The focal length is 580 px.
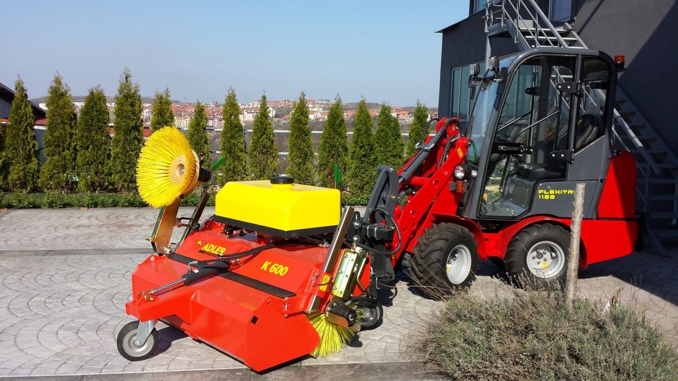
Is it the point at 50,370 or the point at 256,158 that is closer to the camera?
the point at 50,370

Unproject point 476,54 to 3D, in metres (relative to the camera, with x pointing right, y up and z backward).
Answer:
(3.56, 3.53, -15.14)

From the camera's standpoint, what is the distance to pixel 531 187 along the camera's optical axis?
646 cm

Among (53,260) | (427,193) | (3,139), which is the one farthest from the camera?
(3,139)

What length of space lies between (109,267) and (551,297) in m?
5.28

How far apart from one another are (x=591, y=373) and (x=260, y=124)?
398 inches

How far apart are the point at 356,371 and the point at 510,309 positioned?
1233 millimetres

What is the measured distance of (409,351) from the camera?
185 inches

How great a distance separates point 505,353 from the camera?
3932mm

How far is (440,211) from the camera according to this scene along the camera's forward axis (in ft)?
20.6

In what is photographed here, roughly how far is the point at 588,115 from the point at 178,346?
498 centimetres

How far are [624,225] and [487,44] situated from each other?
6659 millimetres

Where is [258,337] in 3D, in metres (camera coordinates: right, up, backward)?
(-0.54, -0.98, -3.90)

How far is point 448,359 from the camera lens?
4.18 metres

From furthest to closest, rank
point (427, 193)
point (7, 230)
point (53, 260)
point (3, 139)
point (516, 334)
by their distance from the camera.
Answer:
point (3, 139) → point (7, 230) → point (53, 260) → point (427, 193) → point (516, 334)

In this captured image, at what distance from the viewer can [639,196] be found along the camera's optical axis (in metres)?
9.30

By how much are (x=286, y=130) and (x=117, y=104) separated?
3.87m

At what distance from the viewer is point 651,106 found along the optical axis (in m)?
9.80

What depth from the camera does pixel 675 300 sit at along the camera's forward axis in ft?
20.2

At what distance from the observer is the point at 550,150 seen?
654 cm

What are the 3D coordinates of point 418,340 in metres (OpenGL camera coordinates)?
(0.64, -1.20, -4.70)

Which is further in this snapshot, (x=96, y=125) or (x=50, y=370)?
(x=96, y=125)

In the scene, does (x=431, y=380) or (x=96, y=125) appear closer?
(x=431, y=380)
